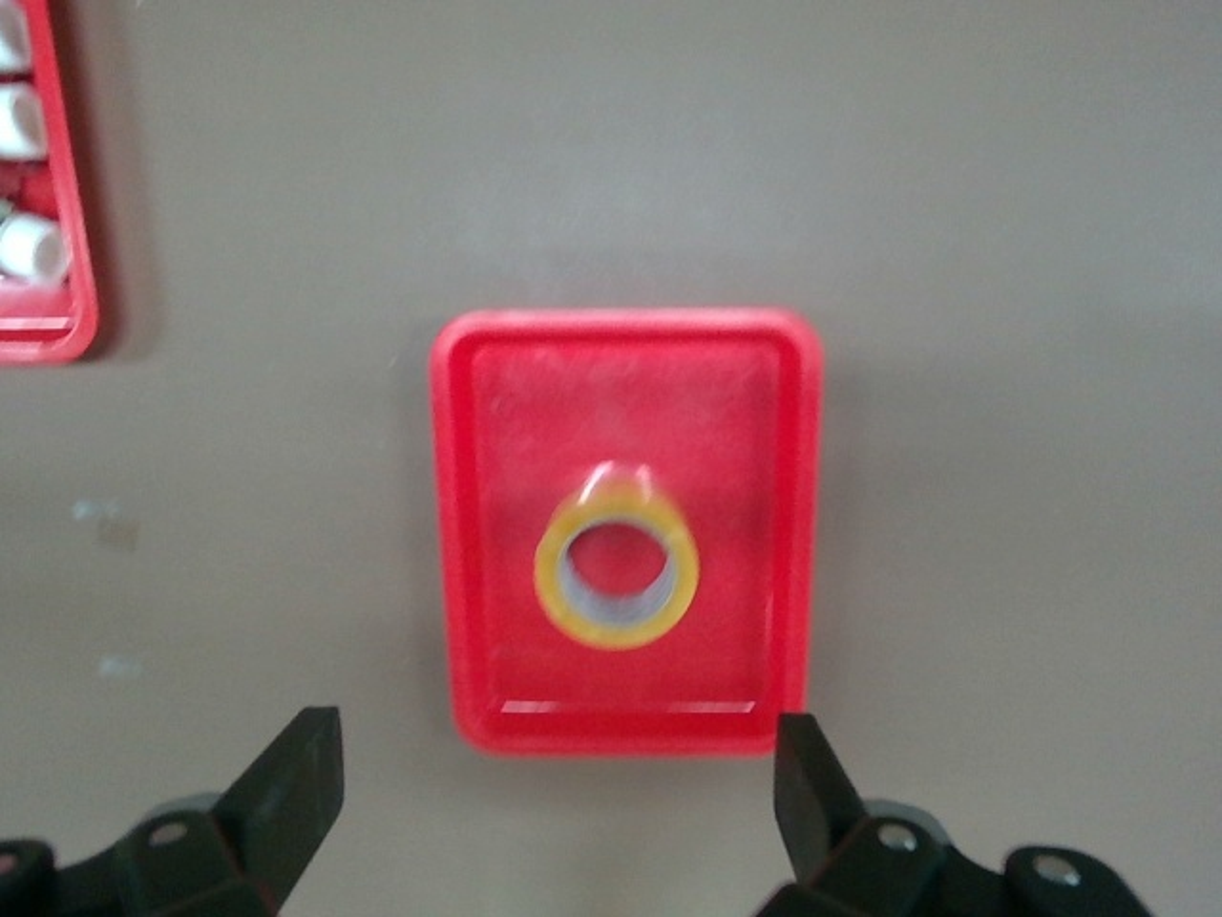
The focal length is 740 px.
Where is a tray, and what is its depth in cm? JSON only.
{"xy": [487, 652], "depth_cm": 57.4}
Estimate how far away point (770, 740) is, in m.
0.554
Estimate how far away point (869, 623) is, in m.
0.562
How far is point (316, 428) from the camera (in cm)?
54.0
